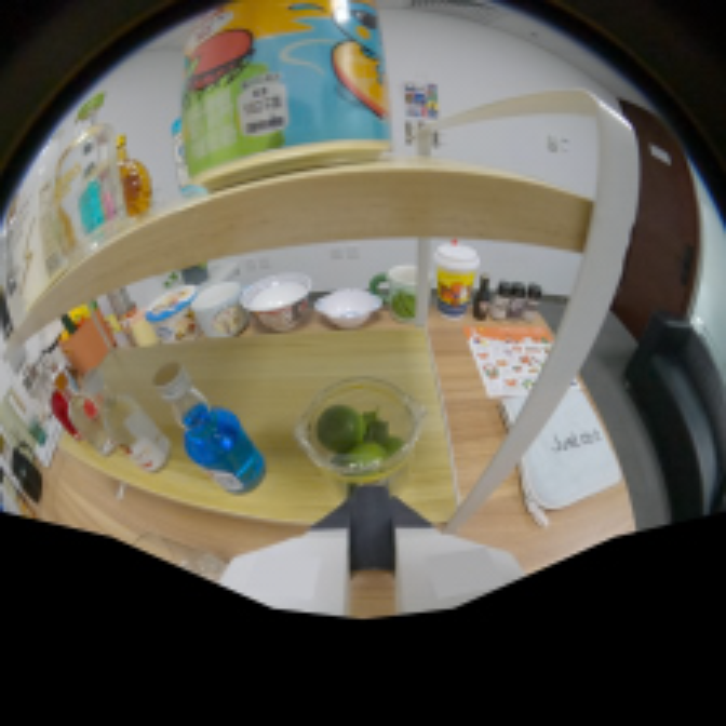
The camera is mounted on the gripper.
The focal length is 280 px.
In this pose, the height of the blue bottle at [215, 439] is 9.9 cm.
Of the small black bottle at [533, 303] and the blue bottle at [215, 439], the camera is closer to the blue bottle.
